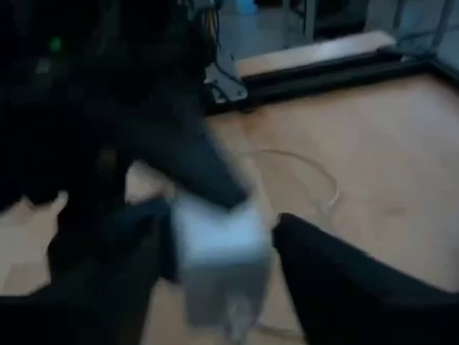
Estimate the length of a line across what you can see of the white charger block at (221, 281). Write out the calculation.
Real size ~ 3.6 cm
Opposite edges: (221, 208), (221, 325)
Apparent size = 325 - 208 = 117 px
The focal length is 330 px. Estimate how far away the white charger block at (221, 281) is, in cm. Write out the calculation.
Depth = focal length * real size / apparent size = 330 * 3.6 / 117 = 10.2 cm
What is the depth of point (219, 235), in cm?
9.6
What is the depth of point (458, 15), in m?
2.677
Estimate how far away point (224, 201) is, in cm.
10.0
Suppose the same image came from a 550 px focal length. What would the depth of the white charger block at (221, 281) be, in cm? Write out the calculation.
Depth = focal length * real size / apparent size = 550 * 3.6 / 117 = 16.9 cm
